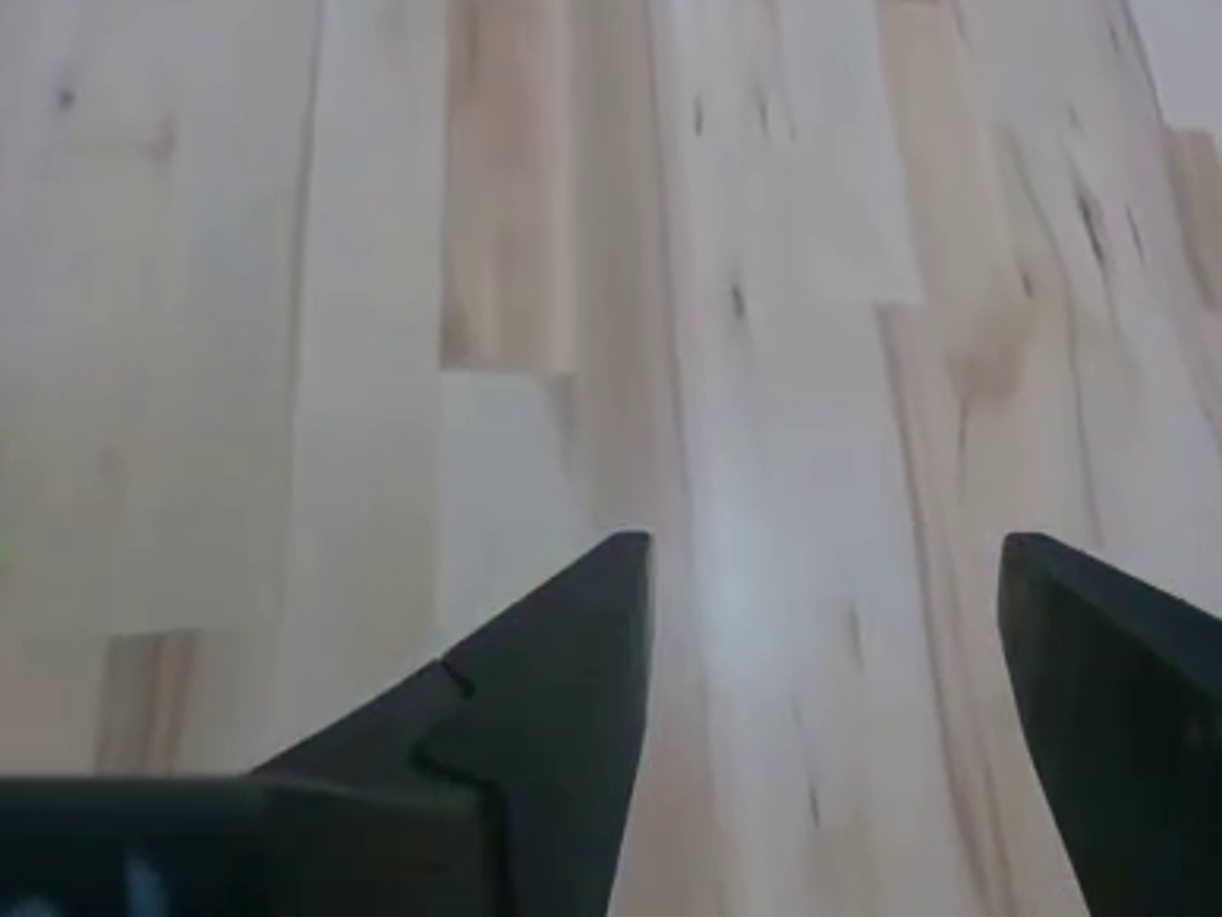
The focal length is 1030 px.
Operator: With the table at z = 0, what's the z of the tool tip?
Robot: About 21.4 cm
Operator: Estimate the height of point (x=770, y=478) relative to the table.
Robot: About 0.0 cm
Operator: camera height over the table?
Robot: About 31.6 cm
